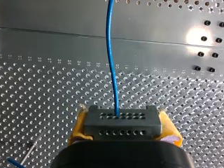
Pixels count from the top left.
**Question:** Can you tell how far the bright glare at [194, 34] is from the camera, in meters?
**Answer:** 0.417 meters or so.

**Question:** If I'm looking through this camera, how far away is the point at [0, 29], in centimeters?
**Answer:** I'd say 42.6 centimeters.

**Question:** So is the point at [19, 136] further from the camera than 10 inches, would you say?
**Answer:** Yep.

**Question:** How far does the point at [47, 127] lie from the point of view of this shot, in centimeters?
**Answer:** Looks like 48.6 centimeters.

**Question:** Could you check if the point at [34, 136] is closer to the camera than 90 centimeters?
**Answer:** Yep.

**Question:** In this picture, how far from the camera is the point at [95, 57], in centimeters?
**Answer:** Roughly 43.5 centimeters.

